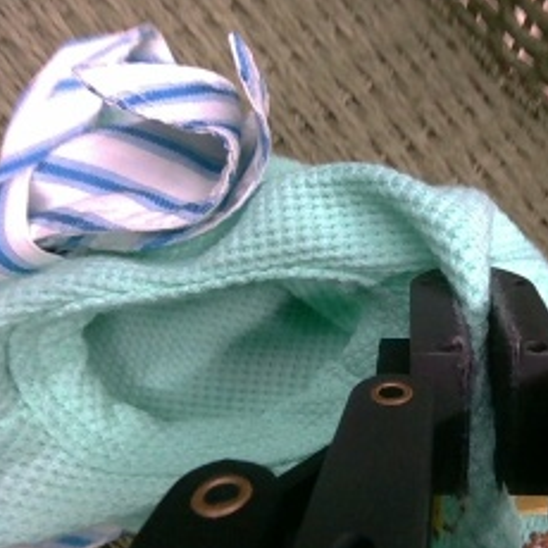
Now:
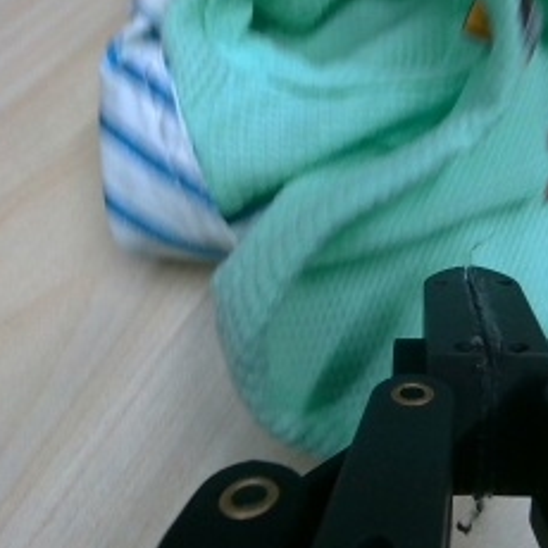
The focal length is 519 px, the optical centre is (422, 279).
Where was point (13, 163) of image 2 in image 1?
out of view
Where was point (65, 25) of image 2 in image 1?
out of view
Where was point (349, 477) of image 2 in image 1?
on the gripper
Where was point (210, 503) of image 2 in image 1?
on the gripper
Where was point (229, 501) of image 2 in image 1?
on the gripper
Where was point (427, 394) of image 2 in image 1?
on the gripper
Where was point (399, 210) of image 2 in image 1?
out of view
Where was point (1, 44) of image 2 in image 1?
out of view
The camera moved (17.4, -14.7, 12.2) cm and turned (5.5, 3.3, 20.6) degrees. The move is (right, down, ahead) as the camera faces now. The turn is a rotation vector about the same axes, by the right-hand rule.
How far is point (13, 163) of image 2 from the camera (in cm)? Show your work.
In image 1: out of view, so can't triangulate
Depth ≈ 13.5 cm
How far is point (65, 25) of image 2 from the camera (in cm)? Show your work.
In image 1: out of view, so can't triangulate
Depth ≈ 15.5 cm
